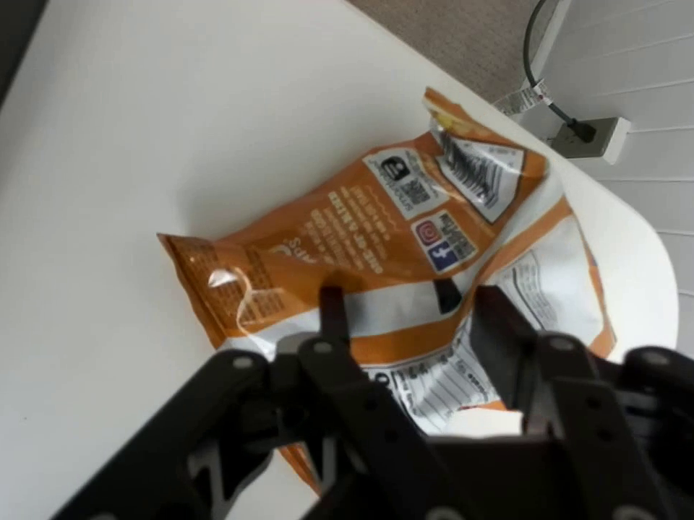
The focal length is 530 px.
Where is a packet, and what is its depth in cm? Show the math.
Pixel: (317, 242)
Opposite edges: (338, 172), (467, 409)
Size in the image = sqrt((467 - 338)^2 + (409 - 172)^2) = 270 px
Real size ≈ 9.2 cm
Depth = focal length * real size / size in the image = 530 * 9.2 / 270 = 18.1 cm
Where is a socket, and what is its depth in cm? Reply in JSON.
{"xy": [588, 141], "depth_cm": 93.7}
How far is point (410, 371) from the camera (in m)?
0.159
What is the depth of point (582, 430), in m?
0.090
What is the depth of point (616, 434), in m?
0.088
